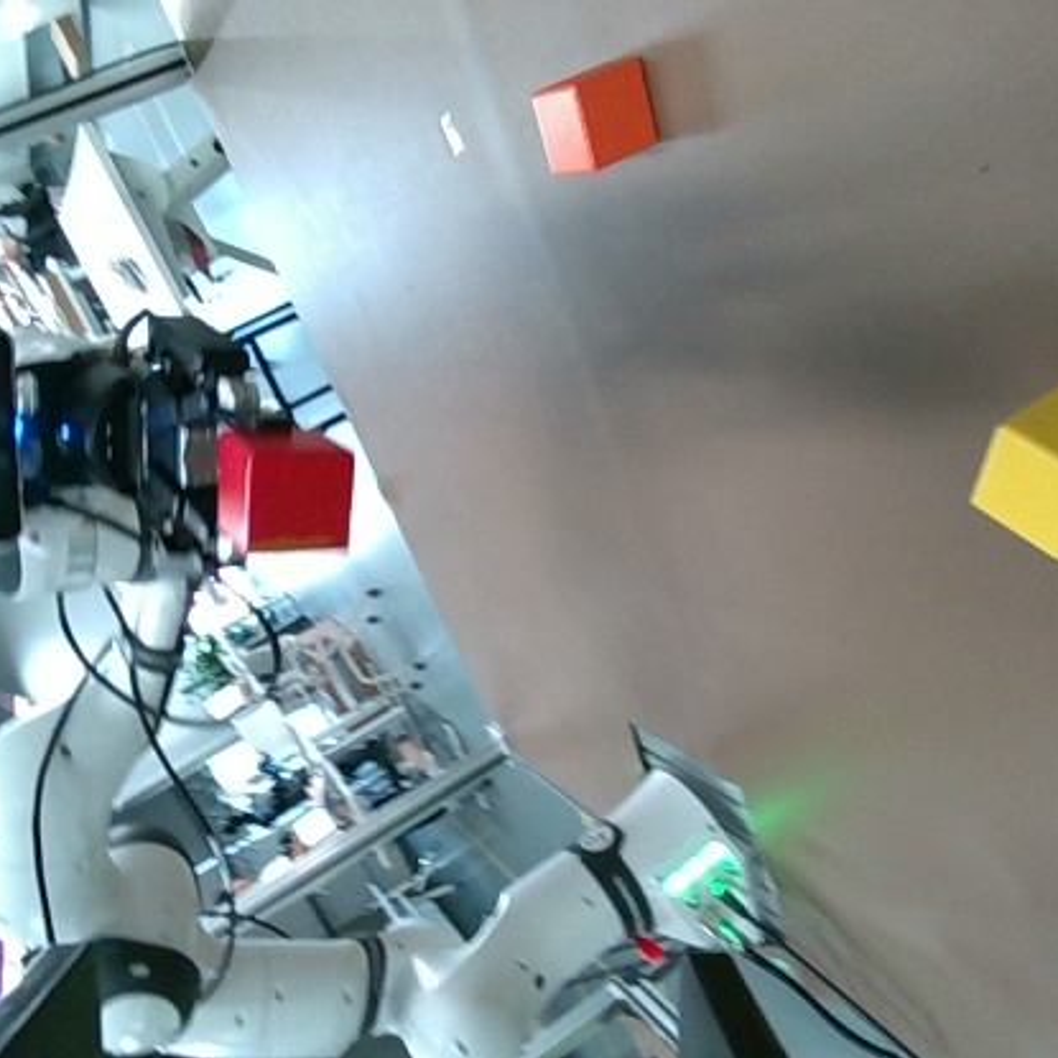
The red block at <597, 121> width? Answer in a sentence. The span of the red block at <597, 121> from edge to edge is 6.6 cm.
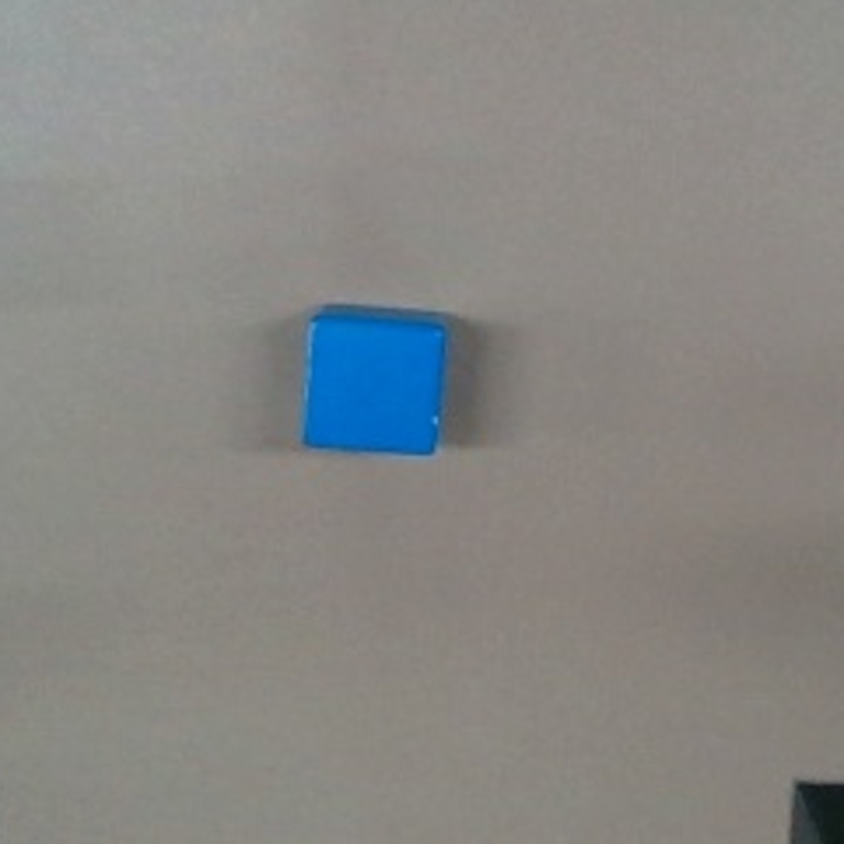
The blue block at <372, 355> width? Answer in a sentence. The span of the blue block at <372, 355> from edge to edge is 4.9 cm.
